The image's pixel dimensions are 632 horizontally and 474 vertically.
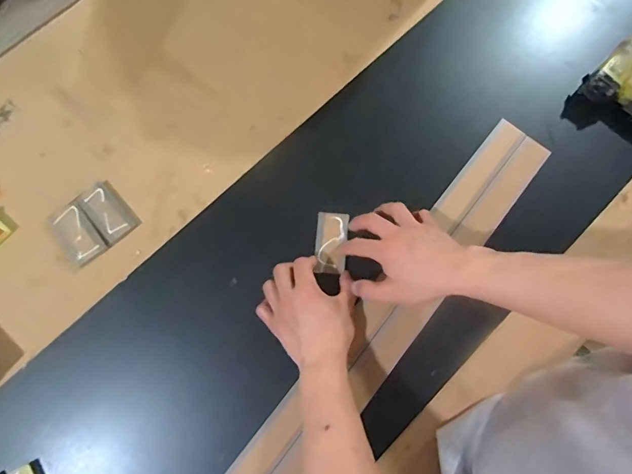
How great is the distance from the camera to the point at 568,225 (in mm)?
558

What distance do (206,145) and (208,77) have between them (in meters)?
0.105

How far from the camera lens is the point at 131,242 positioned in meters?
0.532

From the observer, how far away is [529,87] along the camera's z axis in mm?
581

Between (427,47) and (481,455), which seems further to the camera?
(427,47)

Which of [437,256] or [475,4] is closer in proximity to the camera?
[437,256]

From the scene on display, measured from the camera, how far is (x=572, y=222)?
0.558 m

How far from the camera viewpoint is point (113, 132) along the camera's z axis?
56.5 centimetres

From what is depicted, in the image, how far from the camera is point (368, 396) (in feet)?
1.497

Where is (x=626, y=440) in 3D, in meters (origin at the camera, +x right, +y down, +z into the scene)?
(0.213, 0.139, 0.267)

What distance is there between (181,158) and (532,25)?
21.81 inches

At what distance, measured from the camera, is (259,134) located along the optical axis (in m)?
0.564

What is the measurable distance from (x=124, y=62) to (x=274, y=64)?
210mm

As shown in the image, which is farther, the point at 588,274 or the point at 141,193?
the point at 141,193

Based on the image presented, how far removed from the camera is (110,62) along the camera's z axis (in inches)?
22.75

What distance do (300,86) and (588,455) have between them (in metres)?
0.525

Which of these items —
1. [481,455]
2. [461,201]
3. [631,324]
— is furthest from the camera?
[461,201]

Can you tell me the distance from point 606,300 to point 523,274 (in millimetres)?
68

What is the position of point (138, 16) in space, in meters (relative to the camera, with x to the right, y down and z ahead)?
(-0.256, -0.319, 0.591)

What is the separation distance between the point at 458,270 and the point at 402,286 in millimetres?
61

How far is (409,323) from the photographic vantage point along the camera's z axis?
19.68 inches

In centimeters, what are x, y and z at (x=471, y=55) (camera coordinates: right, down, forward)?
(23.3, -27.1, 59.4)

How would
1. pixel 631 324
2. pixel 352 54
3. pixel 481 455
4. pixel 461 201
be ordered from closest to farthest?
pixel 631 324, pixel 481 455, pixel 461 201, pixel 352 54
